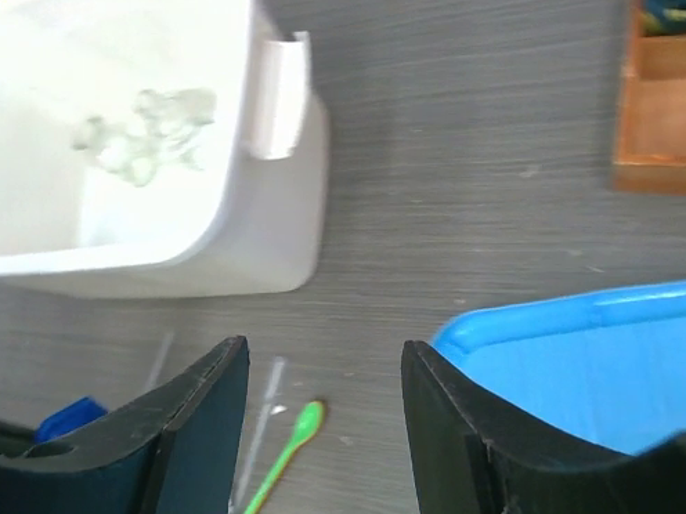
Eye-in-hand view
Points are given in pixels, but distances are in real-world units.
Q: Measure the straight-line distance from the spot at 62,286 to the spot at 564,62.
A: 45.8 centimeters.
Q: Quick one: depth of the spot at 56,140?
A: 55.5 centimeters.
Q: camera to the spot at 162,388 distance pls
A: 10.2 centimeters.
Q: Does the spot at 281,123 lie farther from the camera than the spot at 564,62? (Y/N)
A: N.
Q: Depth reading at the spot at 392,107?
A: 48.0 centimeters.
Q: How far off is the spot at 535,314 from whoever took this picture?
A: 37.9 centimeters.
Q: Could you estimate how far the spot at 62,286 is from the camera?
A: 47.2 centimeters.
